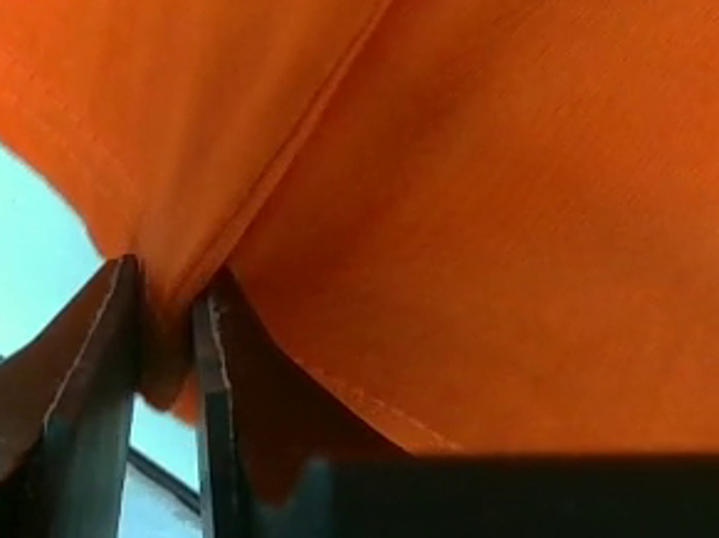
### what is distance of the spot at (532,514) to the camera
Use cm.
3.4 cm

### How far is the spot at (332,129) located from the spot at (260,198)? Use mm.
14 mm

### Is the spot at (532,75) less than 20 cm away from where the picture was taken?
yes

